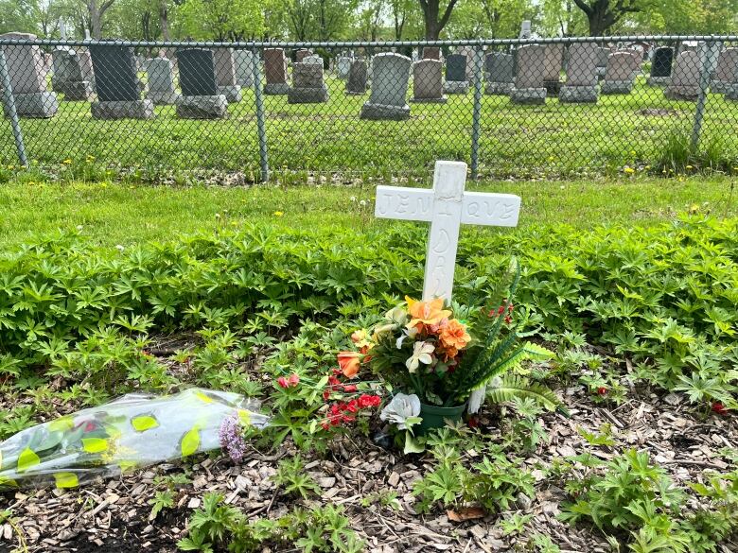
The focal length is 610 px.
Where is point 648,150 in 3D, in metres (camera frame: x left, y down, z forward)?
(-3.84, -1.73, 8.31)

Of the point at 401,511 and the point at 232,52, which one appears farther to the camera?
the point at 232,52

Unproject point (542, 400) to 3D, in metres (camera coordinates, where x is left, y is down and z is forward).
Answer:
(-0.73, 0.52, 2.54)

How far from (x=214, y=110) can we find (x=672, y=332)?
10.1m

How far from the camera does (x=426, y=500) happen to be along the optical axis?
223cm

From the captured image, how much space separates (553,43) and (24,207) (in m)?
6.23

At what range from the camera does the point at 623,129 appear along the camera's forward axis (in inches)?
405

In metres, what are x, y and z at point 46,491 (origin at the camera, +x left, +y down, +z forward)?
(1.24, 0.83, 2.34)

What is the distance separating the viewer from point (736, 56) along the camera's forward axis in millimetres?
14070

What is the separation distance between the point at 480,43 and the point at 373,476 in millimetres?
5886

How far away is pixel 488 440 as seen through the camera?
8.53 feet

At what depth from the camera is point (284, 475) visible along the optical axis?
2307 millimetres

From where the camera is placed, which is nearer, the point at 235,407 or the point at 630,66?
the point at 235,407

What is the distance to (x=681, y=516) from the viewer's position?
84.4 inches

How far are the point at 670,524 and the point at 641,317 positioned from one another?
1475mm

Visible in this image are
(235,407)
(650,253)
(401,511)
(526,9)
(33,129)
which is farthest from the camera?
(526,9)

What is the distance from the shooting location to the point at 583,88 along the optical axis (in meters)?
14.3

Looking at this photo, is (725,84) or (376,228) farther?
(725,84)

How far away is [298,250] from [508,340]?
5.44ft

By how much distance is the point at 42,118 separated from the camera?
11.8 metres

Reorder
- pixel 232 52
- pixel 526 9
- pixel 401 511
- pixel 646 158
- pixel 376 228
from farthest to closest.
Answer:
1. pixel 526 9
2. pixel 232 52
3. pixel 646 158
4. pixel 376 228
5. pixel 401 511

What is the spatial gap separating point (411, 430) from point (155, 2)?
179ft

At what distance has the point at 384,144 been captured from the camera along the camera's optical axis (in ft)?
29.2
